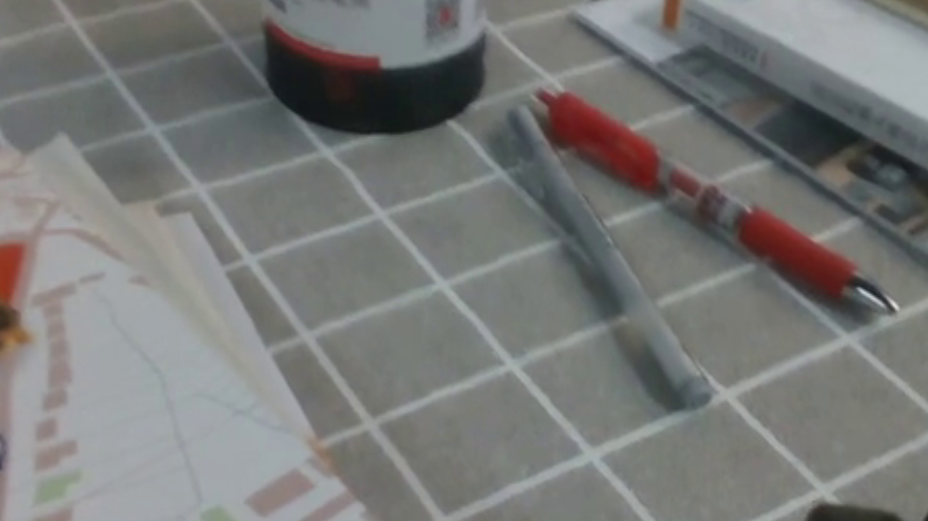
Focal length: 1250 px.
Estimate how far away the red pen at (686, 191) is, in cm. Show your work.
Real size ≈ 14.0 cm
Edges: (546, 108), (893, 314)
Size in pixels = sqrt((893 - 546)^2 + (314 - 108)^2) = 404 px
Distance from the camera = focal length * real size / size in pixels = 1250 * 14.0 / 404 = 43.3 cm
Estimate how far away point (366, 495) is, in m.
0.33
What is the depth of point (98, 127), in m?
0.44
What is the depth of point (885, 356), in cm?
37.4
